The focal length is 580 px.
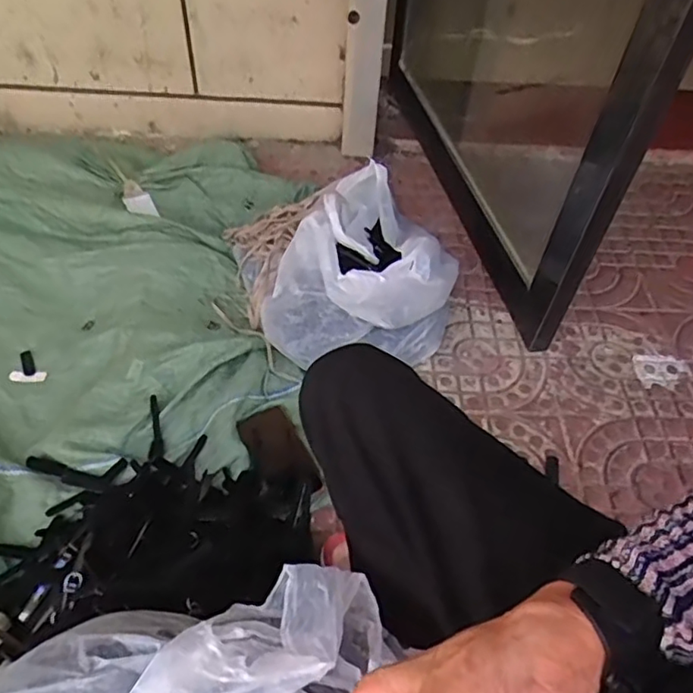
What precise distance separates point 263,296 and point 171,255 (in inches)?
9.09

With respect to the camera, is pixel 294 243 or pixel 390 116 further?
pixel 390 116

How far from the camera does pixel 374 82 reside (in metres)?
1.293

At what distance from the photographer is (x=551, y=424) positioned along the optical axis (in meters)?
0.989

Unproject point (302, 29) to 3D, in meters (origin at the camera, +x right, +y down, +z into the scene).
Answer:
(-0.092, -0.671, 1.226)

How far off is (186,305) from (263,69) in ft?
1.970

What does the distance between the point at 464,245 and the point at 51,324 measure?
852 millimetres

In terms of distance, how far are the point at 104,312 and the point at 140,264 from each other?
4.35 inches

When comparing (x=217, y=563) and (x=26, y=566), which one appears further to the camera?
(x=26, y=566)

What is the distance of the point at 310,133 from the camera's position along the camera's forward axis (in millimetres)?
1414

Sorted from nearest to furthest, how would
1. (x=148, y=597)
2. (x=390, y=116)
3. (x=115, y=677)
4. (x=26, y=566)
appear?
(x=115, y=677)
(x=148, y=597)
(x=26, y=566)
(x=390, y=116)

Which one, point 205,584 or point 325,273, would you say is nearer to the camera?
point 205,584

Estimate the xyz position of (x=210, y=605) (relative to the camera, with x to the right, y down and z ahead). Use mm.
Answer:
(-143, 272, 608)

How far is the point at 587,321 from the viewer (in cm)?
117.7

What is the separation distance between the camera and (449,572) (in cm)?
43.2

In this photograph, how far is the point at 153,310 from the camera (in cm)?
104.8

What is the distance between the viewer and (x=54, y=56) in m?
1.288

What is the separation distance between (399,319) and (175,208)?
0.598m

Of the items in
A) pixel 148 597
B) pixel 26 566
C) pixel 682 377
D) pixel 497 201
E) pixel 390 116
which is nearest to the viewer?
pixel 148 597

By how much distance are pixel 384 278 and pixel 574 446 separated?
43.6 centimetres

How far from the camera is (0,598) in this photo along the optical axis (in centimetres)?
74.0

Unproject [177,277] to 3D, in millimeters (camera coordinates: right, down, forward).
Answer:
(-316, -130, 1084)

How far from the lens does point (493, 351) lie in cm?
109.6
